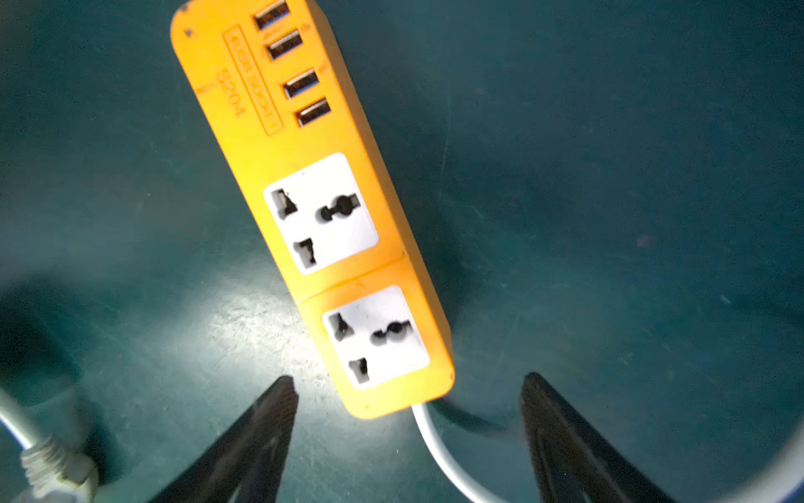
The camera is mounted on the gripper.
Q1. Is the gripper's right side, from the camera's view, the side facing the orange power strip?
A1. no

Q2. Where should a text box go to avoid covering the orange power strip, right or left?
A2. right

